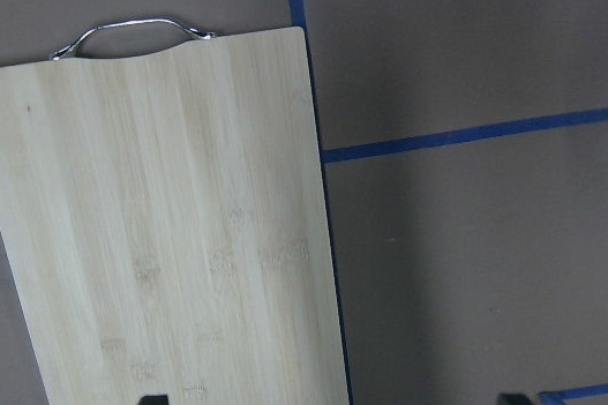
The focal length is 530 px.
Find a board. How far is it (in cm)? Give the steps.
Pixel: (154, 180)
Edges: (14, 275), (327, 232)
Size in pixels = sqrt((327 - 14)**2 + (275 - 232)**2) = 316 px
Real size ~ 24.0 cm
Depth = focal length * real size / size in pixels = 530 * 24.0 / 316 = 40.3 cm
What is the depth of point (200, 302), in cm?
41.5
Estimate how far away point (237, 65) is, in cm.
37.3
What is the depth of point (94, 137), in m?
0.381
